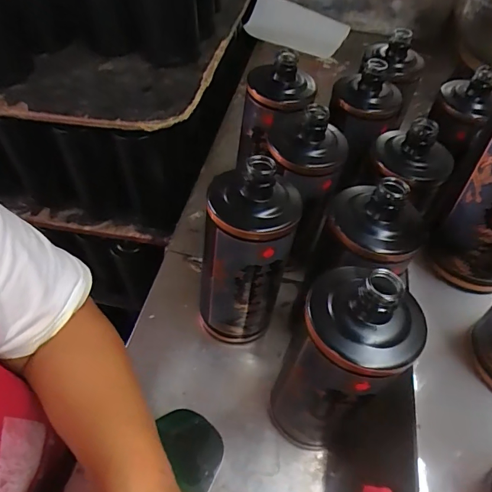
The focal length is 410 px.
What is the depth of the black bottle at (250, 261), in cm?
38.6
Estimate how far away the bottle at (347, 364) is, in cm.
31.8
